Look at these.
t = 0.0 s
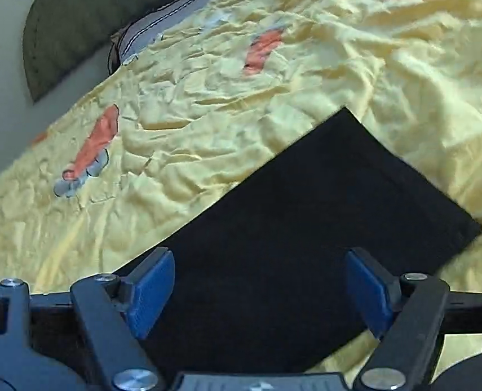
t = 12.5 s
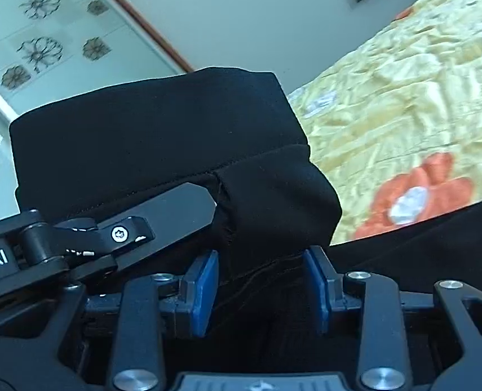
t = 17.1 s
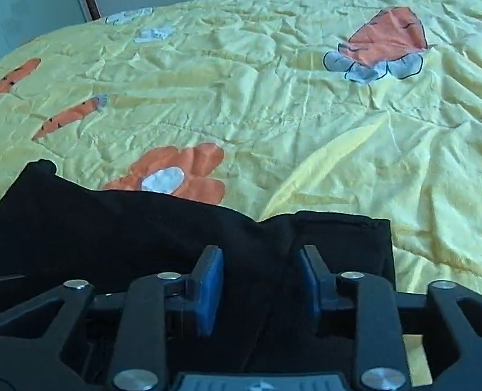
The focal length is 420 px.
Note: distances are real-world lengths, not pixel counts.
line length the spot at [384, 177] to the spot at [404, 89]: 0.12 m
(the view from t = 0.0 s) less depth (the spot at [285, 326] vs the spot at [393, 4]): The spot at [285, 326]
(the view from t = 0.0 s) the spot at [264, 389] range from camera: 0.06 m
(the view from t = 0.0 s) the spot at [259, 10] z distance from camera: 0.56 m
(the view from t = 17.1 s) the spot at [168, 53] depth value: 0.51 m
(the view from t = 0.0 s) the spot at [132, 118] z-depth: 0.57 m
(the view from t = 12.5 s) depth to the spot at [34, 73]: 1.23 m
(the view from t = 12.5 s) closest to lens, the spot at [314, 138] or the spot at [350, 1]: The spot at [314, 138]
